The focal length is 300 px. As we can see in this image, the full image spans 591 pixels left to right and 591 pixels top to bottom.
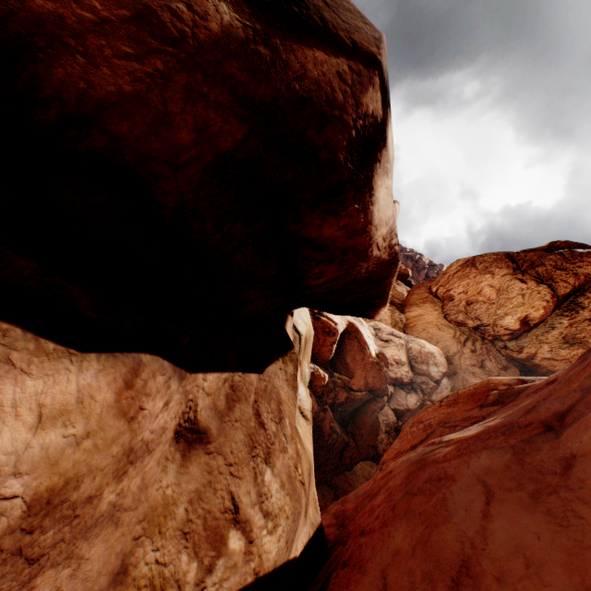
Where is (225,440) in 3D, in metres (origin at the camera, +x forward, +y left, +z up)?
(3.35, 0.79, -1.64)

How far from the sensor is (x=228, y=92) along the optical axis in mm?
1748

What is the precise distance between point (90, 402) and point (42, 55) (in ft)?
6.04

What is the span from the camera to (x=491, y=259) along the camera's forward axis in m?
36.9

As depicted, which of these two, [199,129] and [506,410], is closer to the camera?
[199,129]

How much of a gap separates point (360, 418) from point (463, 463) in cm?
1978

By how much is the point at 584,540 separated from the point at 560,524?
28 cm

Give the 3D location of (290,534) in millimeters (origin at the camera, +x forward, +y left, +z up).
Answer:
(3605, 62, -2913)

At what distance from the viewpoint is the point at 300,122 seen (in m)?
1.93

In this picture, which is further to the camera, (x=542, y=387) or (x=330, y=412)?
(x=330, y=412)

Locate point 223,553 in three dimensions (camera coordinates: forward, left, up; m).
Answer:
(2.84, 0.69, -2.48)

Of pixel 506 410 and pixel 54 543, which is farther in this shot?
pixel 506 410

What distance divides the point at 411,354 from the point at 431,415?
24.0 m

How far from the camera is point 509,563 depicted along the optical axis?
2.18m

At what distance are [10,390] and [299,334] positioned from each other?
4.88 metres

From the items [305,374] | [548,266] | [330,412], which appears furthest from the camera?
[548,266]

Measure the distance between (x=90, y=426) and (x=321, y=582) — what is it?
3.84 m

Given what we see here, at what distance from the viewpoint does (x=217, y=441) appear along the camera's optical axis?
327 centimetres

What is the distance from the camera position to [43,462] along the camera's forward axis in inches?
62.0

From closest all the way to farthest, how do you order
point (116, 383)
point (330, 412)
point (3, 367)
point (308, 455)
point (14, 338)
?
point (3, 367) < point (14, 338) < point (116, 383) < point (308, 455) < point (330, 412)

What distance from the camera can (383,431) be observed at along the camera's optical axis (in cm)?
2908

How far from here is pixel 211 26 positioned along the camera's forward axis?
1614 millimetres

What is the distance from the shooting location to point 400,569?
2830mm
